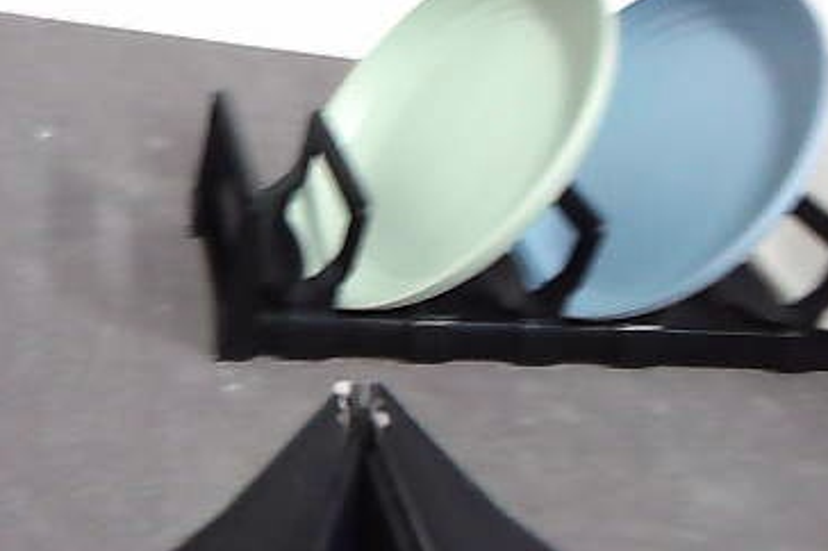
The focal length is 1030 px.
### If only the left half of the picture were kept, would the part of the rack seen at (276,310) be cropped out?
No

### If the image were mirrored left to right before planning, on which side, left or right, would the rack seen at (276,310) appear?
Right

